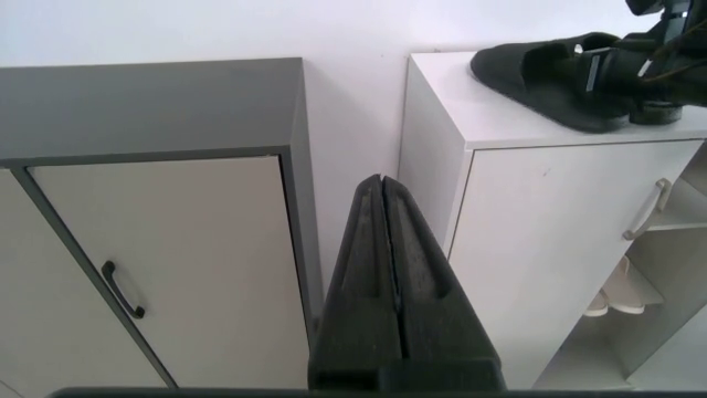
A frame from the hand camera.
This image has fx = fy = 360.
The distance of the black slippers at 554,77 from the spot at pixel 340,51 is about 32 cm.
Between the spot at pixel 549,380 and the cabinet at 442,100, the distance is 74 cm.
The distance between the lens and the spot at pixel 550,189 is 43 cm.
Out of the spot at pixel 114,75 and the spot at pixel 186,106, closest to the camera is the spot at pixel 186,106.
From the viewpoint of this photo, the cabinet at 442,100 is 45 cm away.
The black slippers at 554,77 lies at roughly 45 cm from the camera.
